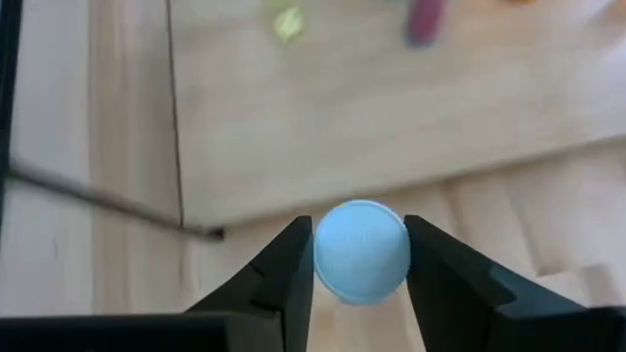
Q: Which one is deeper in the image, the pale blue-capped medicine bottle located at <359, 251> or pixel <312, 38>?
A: pixel <312, 38>
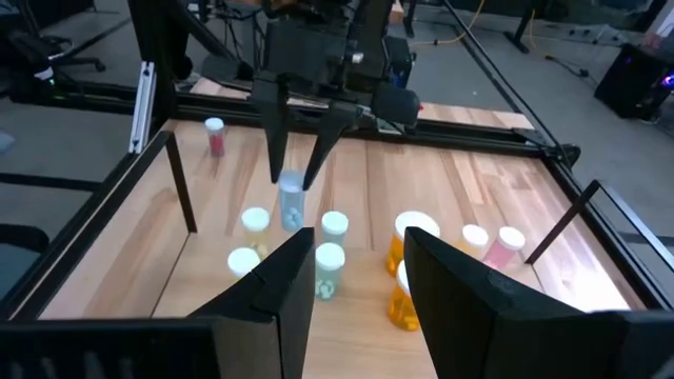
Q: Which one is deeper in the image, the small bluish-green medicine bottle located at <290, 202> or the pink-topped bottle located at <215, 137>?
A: the pink-topped bottle
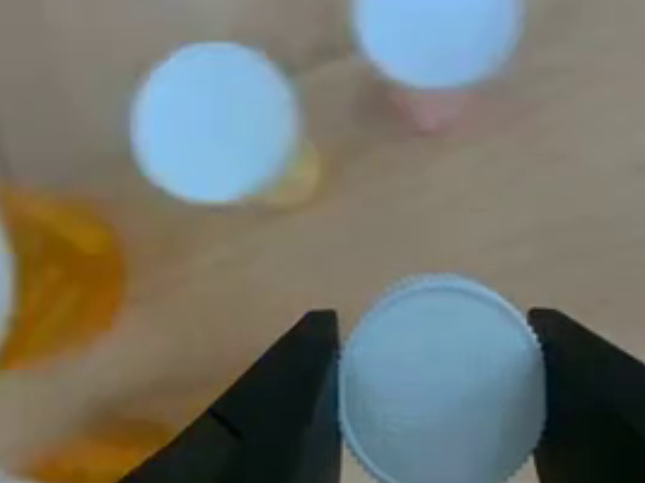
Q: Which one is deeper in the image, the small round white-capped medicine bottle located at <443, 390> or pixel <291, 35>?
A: pixel <291, 35>
